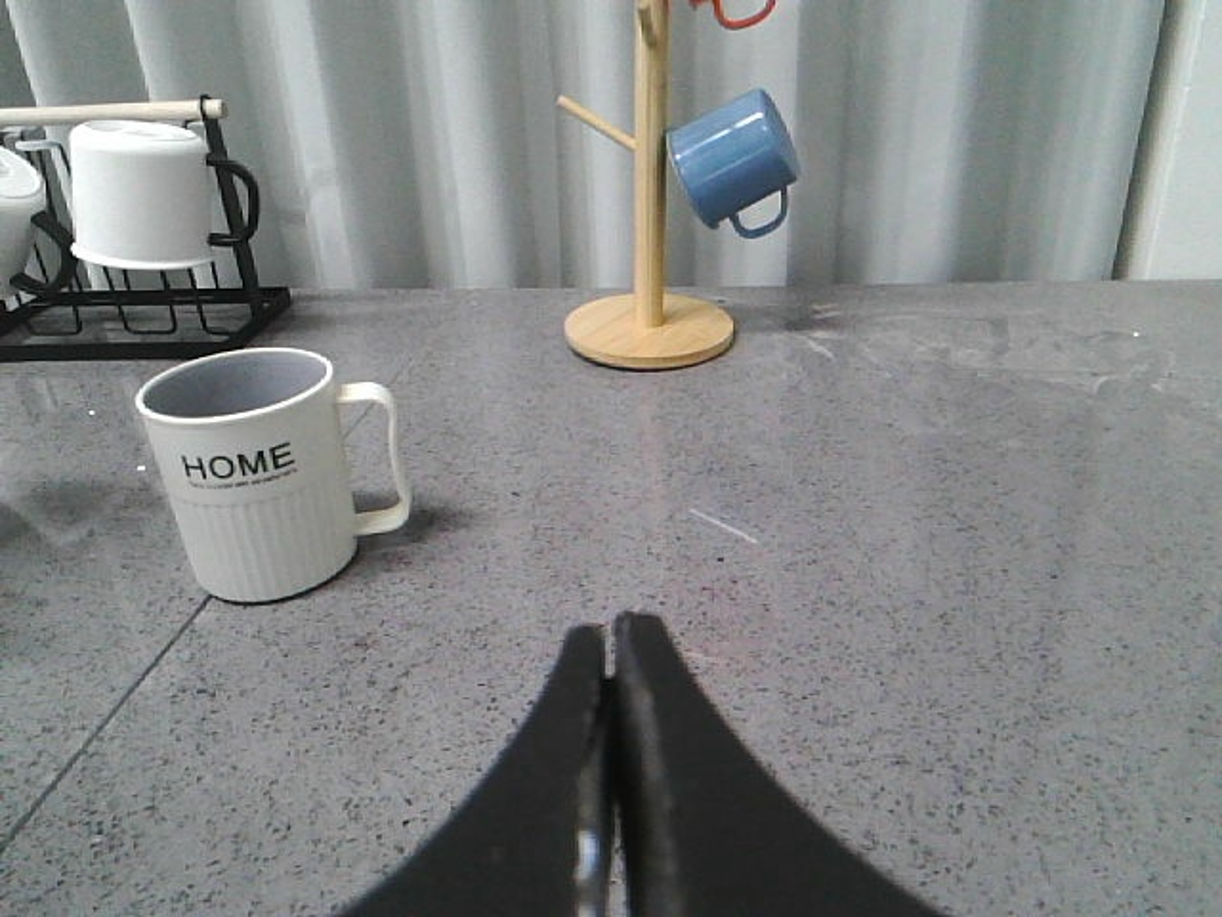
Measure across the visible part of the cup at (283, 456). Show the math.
Actual size ≈ 11.6 cm
Endpoints: (247, 350), (325, 580)
Size in the image = sqrt((325 - 247)^2 + (580 - 350)^2) = 243 px
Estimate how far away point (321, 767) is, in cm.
34.2
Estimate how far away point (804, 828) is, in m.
0.07
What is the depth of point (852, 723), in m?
0.35
